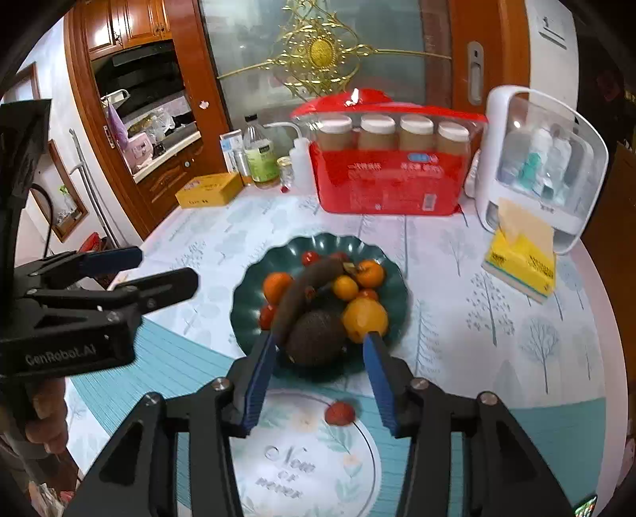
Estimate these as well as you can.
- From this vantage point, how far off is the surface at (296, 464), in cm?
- Its depth is about 20.4 centimeters.
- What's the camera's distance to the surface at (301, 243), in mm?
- I'd say 401 millimeters.
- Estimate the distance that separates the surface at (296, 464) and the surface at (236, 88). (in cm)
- Estimated: 80.0 centimeters.
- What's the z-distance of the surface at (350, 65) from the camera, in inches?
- The surface at (350, 65) sits about 15.8 inches away.
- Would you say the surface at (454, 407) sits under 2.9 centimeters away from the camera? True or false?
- False
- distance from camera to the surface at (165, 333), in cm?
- About 33.7 centimeters.
